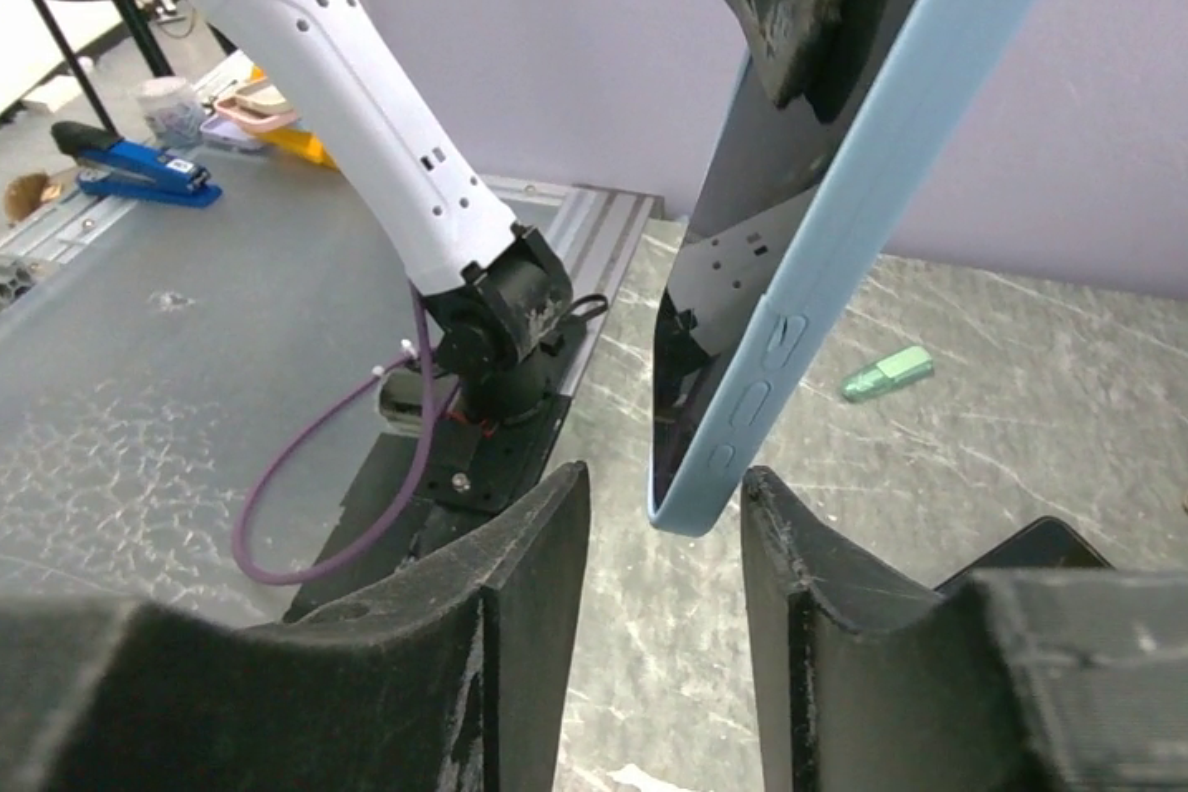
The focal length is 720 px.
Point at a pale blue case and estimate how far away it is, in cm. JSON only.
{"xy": [946, 50], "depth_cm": 7.8}
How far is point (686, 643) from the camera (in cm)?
44.8
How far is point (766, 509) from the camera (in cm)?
11.5
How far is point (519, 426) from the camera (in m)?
0.54
